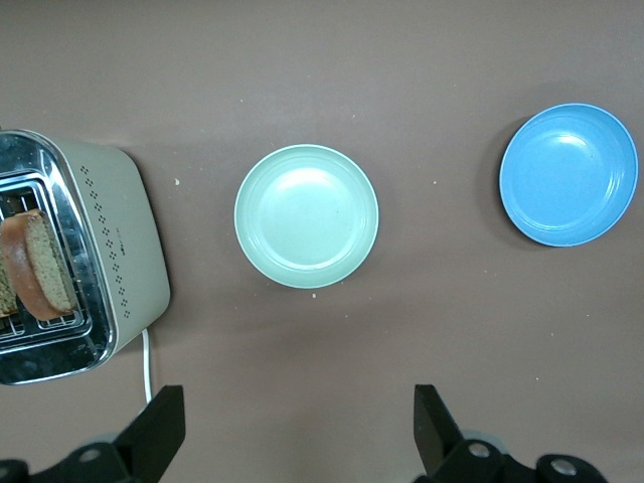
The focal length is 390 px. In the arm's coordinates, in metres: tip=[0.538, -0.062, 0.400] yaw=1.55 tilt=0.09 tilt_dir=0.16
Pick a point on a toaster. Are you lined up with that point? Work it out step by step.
Toaster: pixel (86, 185)
Where the gripper would land: (313, 239)
Offset right in the image ≈ -0.228 m
Offset up in the image ≈ 0.084 m
Image right, in the arm's axes = (cos(yaw), sin(yaw)) = (cos(1.55), sin(1.55)) = (0.021, 1.000)
Image up, in the arm's axes = (-sin(yaw), cos(yaw)) = (-1.000, 0.021)
Move = offset right × image right + offset up × image up = -0.228 × (0.021, 1.000) + 0.084 × (-1.000, 0.021) = (-0.089, -0.226) m
New position = tip + move = (0.538, -0.062) + (-0.089, -0.226) = (0.449, -0.288) m
Distance to move = √((-0.089)² + (-0.226)²) = 0.243 m
Lined up (within 0.02 m)? 0.243 ≥ 0.02, so no
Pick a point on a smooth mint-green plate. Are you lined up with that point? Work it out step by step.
Smooth mint-green plate: pixel (307, 203)
Where the gripper would land: (313, 239)
Offset right in the image ≈ -0.007 m
Offset up in the image ≈ 0.051 m
Image right, in the arm's axes = (cos(yaw), sin(yaw)) = (cos(1.55), sin(1.55)) = (0.021, 1.000)
Image up, in the arm's axes = (-sin(yaw), cos(yaw)) = (-1.000, 0.021)
Move = offset right × image right + offset up × image up = -0.007 × (0.021, 1.000) + 0.051 × (-1.000, 0.021) = (-0.051, -0.006) m
New position = tip + move = (0.538, -0.062) + (-0.051, -0.006) = (0.487, -0.068) m
Distance to move = √((-0.051)² + (-0.006)²) = 0.051 m
Lined up (within 0.02 m)? 0.051 ≥ 0.02, so no
